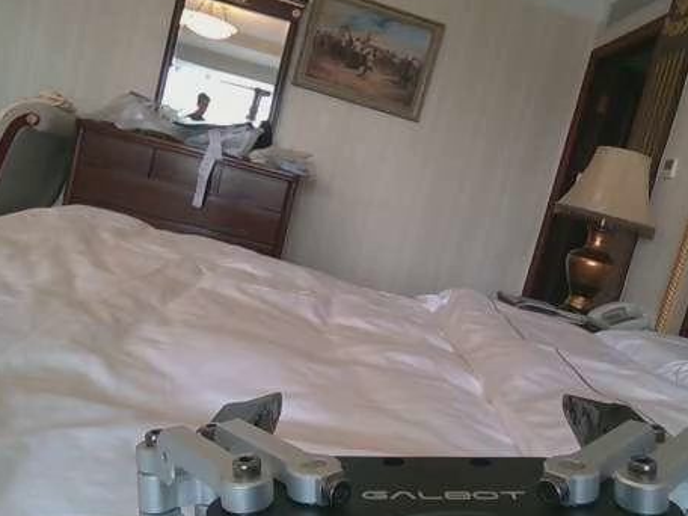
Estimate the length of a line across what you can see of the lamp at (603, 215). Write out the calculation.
Real size ≈ 56.7 cm
Edge pixels: (599, 147), (608, 276)
Size in pixels = √((608 − 599)² + (276 − 147)²) = 129 px
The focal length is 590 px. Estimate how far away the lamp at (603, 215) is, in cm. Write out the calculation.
Depth = focal length × real size / size in pixels = 590 × 56.7 / 129 = 259.3 cm
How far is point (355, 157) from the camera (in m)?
3.744
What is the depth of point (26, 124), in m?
2.792
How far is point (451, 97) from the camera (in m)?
3.754
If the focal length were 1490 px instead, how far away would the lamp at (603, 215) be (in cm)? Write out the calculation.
Depth = focal length × real size / size in pixels = 1490 × 56.7 / 129 = 654.9 cm
